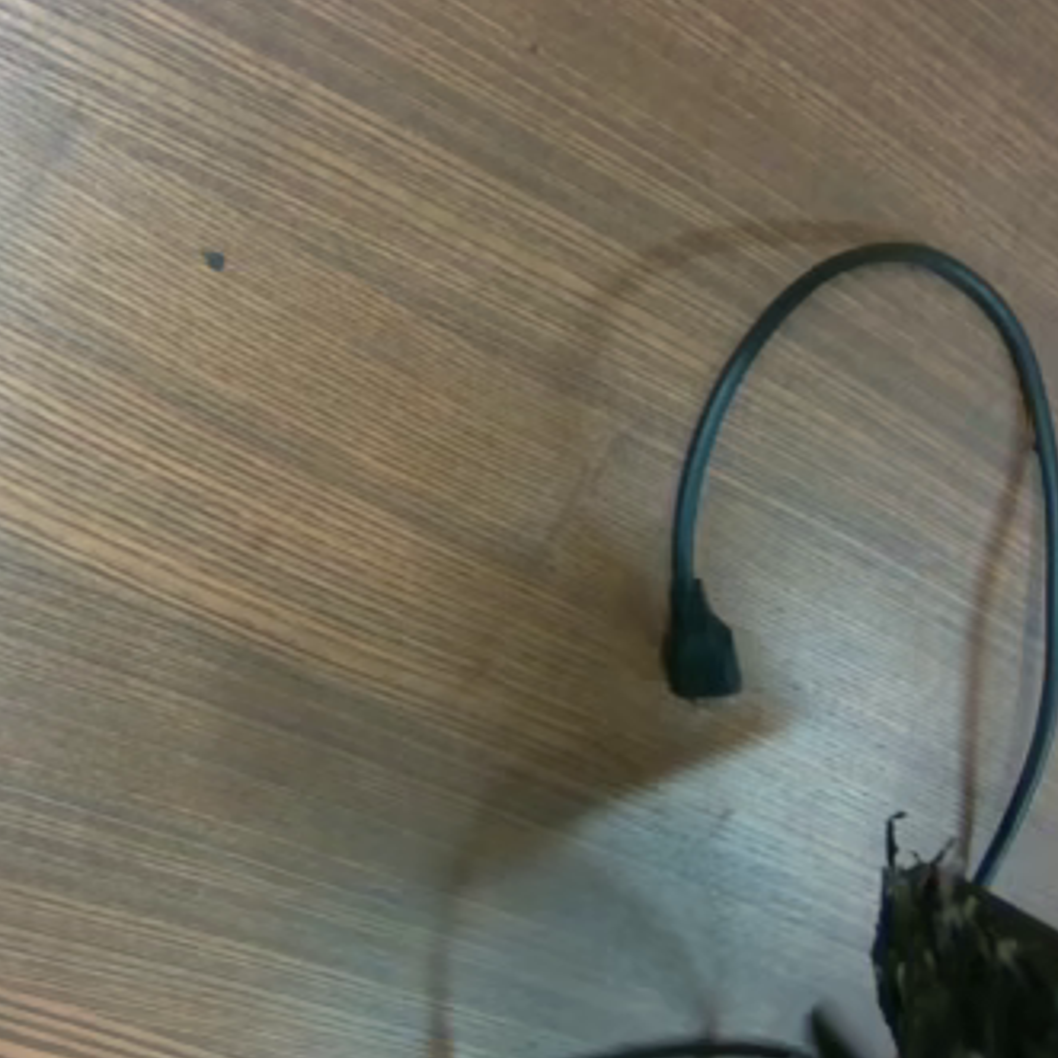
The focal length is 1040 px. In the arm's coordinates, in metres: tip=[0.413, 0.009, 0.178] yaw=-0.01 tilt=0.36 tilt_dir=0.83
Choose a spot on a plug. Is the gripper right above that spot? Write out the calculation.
Plug: pixel (704, 679)
Where the gripper would land: (223, 537)
Gap right in the picture ≈ 0.148 m
Gap up in the picture ≈ -0.050 m
Picture right, in the arm's axes = (cos(yaw), sin(yaw)) = (cos(-0.01), sin(-0.01)) = (1.000, -0.010)
Picture up, in the arm's axes = (-sin(yaw), cos(yaw)) = (0.010, 1.000)
Move = gap right * picture right + gap up * picture up = 0.148 * (1.000, -0.010) + (-0.050) * (0.010, 1.000) = (0.147, -0.051) m
Target = tip + move = (0.413, 0.009) + (0.147, -0.051) = (0.560, -0.042) m
Distance to move = sqrt(0.147^2 + (-0.051)^2) = 0.156 m
Lined up (within 0.02 m)? 0.156 >= 0.02, so no
